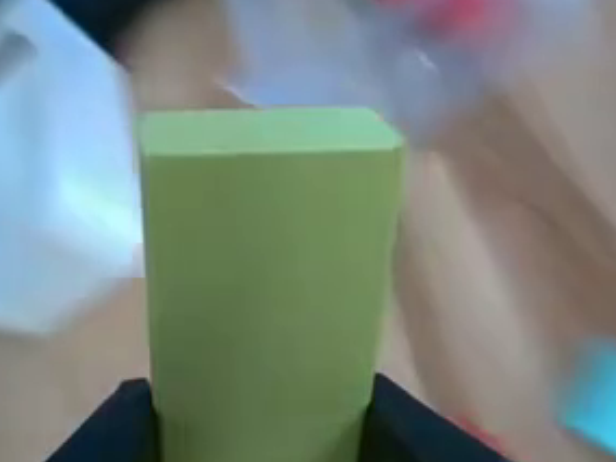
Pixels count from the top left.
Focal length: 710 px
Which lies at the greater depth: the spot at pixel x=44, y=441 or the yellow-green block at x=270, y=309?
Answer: The spot at pixel x=44, y=441
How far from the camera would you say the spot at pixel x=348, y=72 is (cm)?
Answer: 37.3 cm
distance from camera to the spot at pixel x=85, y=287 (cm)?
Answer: 39.7 cm
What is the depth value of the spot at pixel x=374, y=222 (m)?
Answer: 0.086 m
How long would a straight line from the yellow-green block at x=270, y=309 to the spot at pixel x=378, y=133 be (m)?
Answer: 0.025 m
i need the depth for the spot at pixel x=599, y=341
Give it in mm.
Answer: 265 mm
